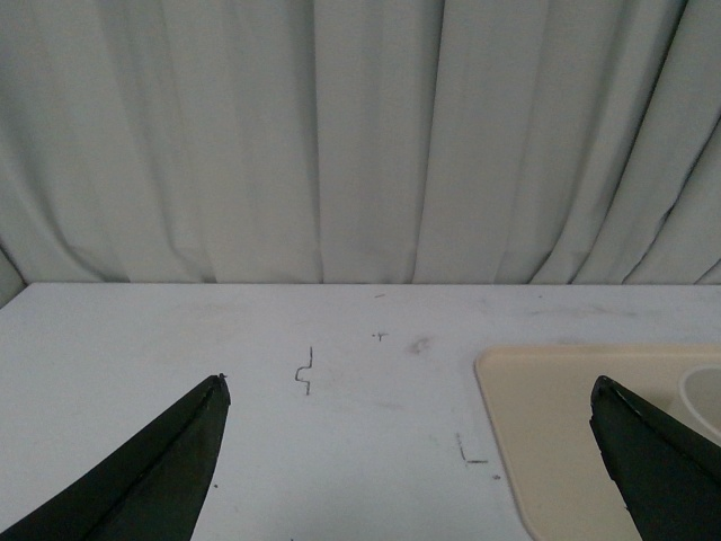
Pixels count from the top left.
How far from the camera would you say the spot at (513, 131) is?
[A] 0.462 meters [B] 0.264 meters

A

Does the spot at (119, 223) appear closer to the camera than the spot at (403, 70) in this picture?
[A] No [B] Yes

A

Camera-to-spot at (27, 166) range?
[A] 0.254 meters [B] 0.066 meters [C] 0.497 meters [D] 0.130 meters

C

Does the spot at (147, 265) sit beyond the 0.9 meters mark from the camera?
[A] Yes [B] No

B

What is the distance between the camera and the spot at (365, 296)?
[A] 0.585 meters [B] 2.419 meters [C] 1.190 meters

A

